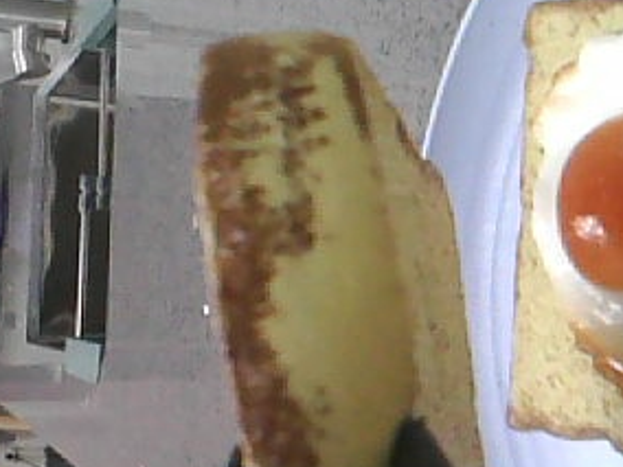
Question: From this vantage point, how far off is pixel x=352, y=426? Roughly is fine. Reply in plain English.
Answer: Pixel x=352, y=426 lies at roughly 100 mm from the camera.

Question: Give the 3D distance separating pixel x=257, y=336 and pixel x=352, y=426. Roughly is fine. Reply in plain English.
Answer: In the real scene, pixel x=257, y=336 and pixel x=352, y=426 are separated by 12 mm, point to point.

Question: Which one is more distant from the lens: pixel x=586, y=419 or pixel x=477, y=312? Reply in plain English.
Answer: Checking pixel x=586, y=419 against pixel x=477, y=312, the farther from the camera turns out to be pixel x=477, y=312.

Question: Is pixel x=547, y=66 in excess of 600 mm from the lens? Answer yes or no.
Answer: no

Question: Tell me the distance from the camera to pixel x=231, y=198. Roughly is fine. Reply in plain English.
Answer: The distance between the lens and pixel x=231, y=198 is 101 mm.

Question: Who's farther from the camera here, pixel x=176, y=417 or pixel x=257, y=336? Reply in plain English.
Answer: Comparing how far pixel x=176, y=417 and pixel x=257, y=336 are from the camera, the farther is pixel x=176, y=417.

Question: Please give distance of pixel x=547, y=66 from pixel x=231, y=198. Roughly is fine. Reply in plain English.
Answer: The distance of pixel x=547, y=66 from pixel x=231, y=198 is about 184 mm.

